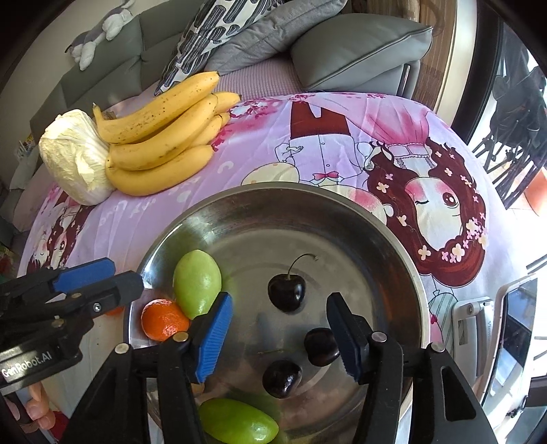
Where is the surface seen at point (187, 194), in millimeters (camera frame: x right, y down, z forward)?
(-103, -52, 219)

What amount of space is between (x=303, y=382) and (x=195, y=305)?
0.098m

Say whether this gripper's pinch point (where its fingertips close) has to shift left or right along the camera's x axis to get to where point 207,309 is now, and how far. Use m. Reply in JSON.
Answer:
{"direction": "left", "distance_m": 0.053}

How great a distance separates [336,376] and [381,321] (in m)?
0.053

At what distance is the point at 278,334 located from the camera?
149mm

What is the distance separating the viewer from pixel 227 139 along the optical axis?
0.265 m

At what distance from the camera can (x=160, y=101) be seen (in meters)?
0.177

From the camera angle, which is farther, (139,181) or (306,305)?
(139,181)

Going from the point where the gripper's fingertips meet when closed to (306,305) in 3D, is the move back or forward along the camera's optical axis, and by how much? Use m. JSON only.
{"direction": "forward", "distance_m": 0.027}

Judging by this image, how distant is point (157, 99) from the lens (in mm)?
177

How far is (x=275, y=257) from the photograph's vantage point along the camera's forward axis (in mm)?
177

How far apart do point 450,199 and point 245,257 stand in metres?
0.225

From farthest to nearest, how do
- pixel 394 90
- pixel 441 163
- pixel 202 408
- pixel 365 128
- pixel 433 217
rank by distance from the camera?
pixel 394 90 > pixel 365 128 > pixel 441 163 > pixel 433 217 > pixel 202 408

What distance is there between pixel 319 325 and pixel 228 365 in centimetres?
7.8

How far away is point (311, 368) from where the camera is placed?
133 mm

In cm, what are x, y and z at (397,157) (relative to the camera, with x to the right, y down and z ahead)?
(14.2, -9.8, 20.6)

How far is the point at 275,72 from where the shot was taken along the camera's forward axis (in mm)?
364

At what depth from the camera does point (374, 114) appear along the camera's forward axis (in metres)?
0.254

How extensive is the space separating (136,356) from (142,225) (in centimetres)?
19.6

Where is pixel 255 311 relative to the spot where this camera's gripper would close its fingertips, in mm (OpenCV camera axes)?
(-19, 20, 30)

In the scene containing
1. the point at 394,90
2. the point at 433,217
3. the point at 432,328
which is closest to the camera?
the point at 432,328

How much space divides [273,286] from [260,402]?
9.4 centimetres

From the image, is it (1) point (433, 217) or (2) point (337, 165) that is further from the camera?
(2) point (337, 165)

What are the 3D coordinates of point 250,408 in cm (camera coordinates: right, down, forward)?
(-1.9, 11.6, 11.1)

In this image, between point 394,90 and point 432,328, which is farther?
point 394,90

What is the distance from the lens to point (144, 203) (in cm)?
23.4

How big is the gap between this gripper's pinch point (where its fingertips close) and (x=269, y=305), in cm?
3.5
